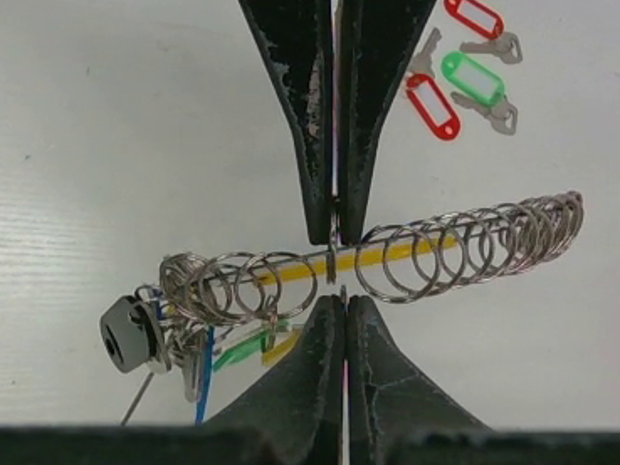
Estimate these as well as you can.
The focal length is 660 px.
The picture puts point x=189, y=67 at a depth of 0.377 m.
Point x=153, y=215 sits 0.348 m from the camera.
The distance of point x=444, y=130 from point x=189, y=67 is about 0.165 m.
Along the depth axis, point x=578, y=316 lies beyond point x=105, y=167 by 0.075 m.
